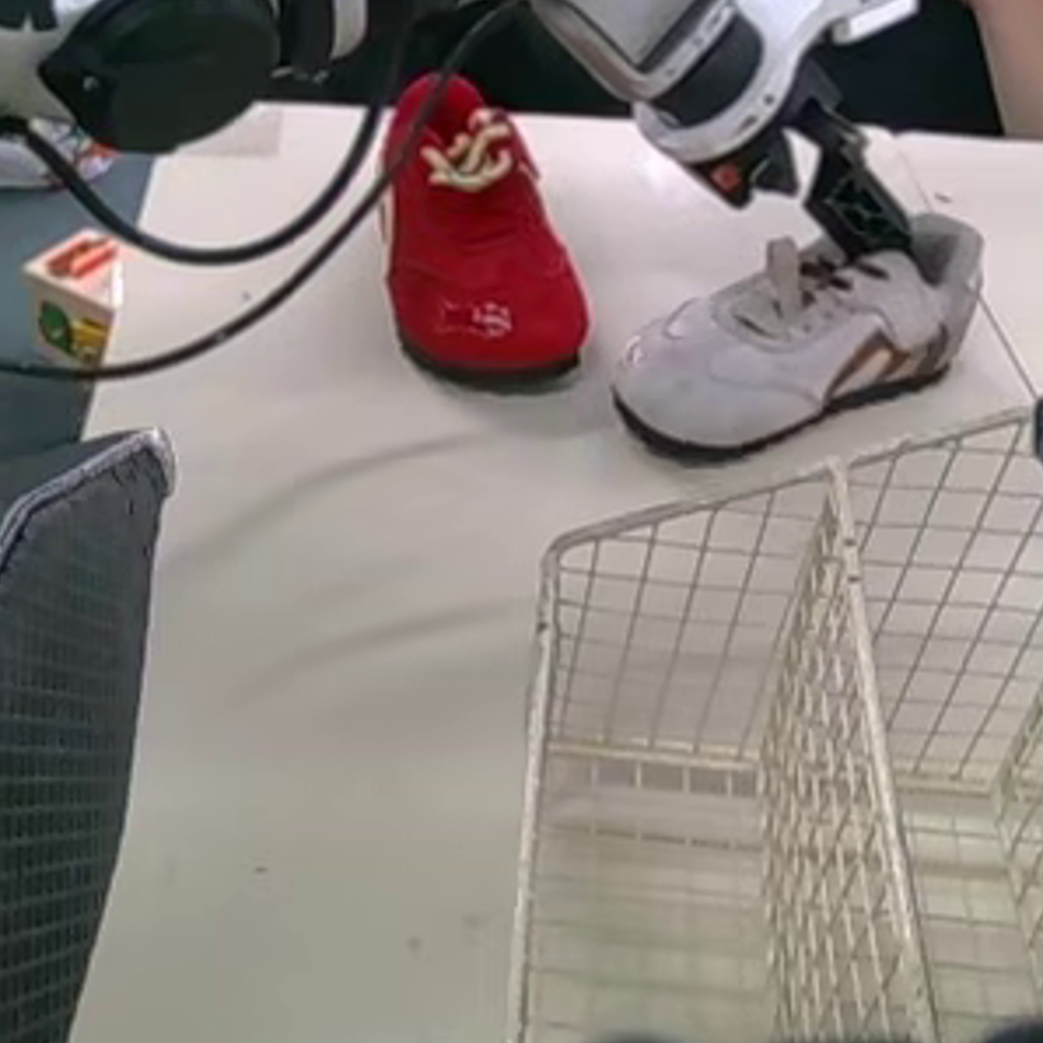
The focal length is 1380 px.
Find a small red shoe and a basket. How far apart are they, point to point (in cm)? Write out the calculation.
Small red shoe: at (491, 306), depth: about 53.0 cm
Basket: at (715, 796), depth: about 41.1 cm
Difference across the image: about 17.0 cm
Depth difference = 53.0 - 41.1 = 11.9 cm
Distance = sqrt(difference across the image^2 + depth difference^2) = sqrt(17.0^2 + 11.9^2) = 20.8 cm
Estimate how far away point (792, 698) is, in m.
0.374
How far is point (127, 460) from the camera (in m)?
0.097
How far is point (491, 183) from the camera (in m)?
0.536
